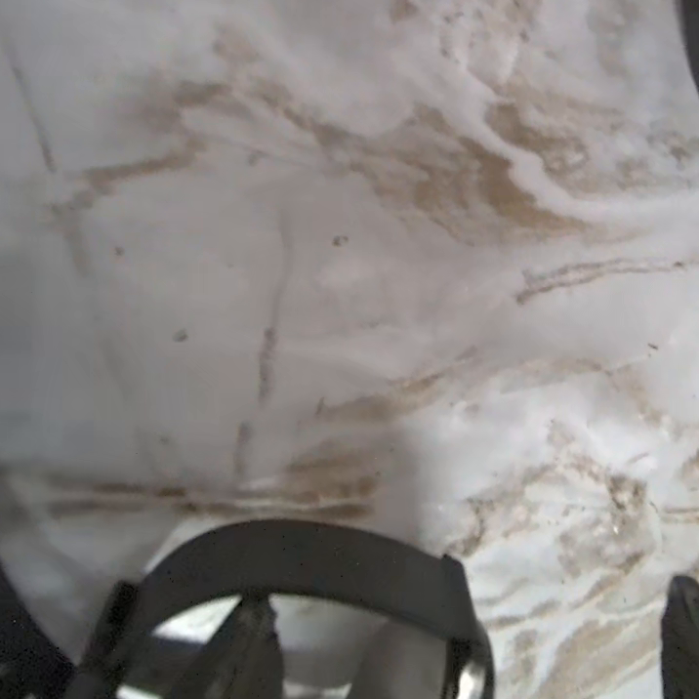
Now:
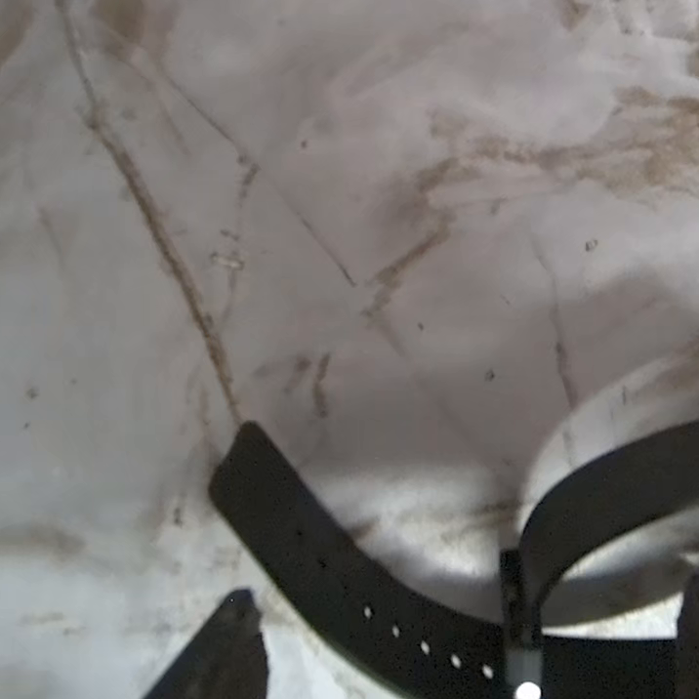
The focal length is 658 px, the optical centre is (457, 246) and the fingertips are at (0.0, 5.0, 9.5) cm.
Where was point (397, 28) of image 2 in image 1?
out of view
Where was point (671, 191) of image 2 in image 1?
[433, 222]
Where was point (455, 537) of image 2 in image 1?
[66, 511]
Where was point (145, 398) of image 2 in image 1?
out of view
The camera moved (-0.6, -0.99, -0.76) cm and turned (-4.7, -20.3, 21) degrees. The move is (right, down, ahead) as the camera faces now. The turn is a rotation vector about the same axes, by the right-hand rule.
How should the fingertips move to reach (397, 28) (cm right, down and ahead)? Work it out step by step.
Same point in image 1: out of view, so can't triangulate
Depth by eye ~ 11.2 cm
Right of the camera ~ -1.0 cm
Down from the camera ~ -3.5 cm
Offset = (right, down, depth) - fingertips = (-1.0, -3.5, 11.2) - (0.0, 5.0, 9.5) = (-1.0, -8.5, 1.7) cm
Between the fingers? no
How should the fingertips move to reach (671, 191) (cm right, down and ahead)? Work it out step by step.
Same point in image 1: (433, 222)
Lens distortion: small
With the camera's turn undone = (433, 222) rotated by (4.7, 20.3, -21) degrees = (651, 132)
Disparity in y = 132 - 191 = -59 px
Pixels from centre = 132 - 246 = -114 px
Depth = (focal length * move down - pixels from centre * move ahead) / disparity = (658 * (-0.99) - (-114) * (-0.76)) / (-59) = (-651.42 - 86.64) / (-59) = -738.06 / (-59) = 12.5 cm
Right of the camera = (x - centre x) * depth / focal length = (671 - 457) * 12.5 / 658 = 4.1 cm
Down from the camera = (y - centre y) * depth / focal length = (191 - 246) * 12.5 / 658 = -1.0 cm
Offset = (right, down, depth) - fingertips = (4.1, -1.0, 12.5) - (0.0, 5.0, 9.5) = (4.1, -6.0, 3.0) cm
Between the fingers? no
